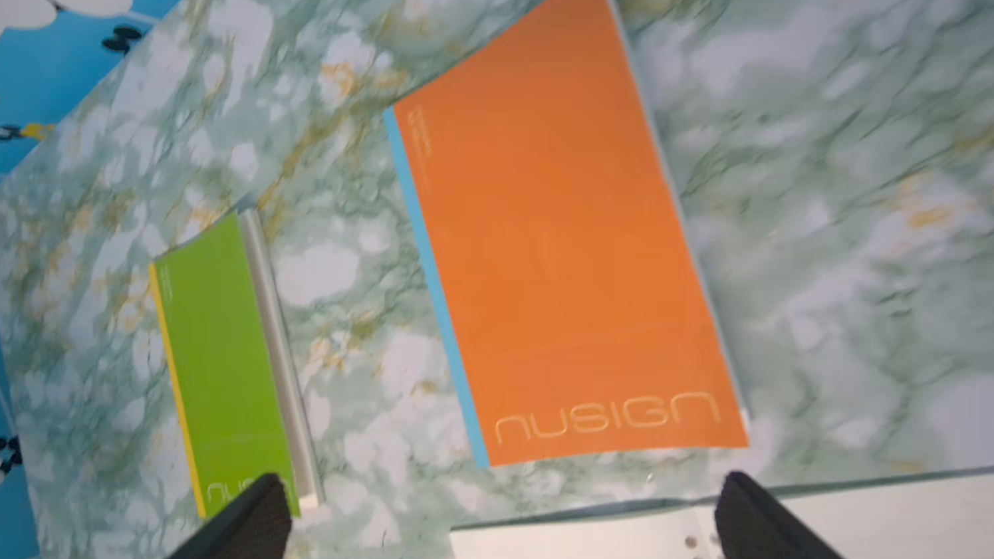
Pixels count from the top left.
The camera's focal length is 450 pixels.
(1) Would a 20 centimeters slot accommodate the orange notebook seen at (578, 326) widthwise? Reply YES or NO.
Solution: YES
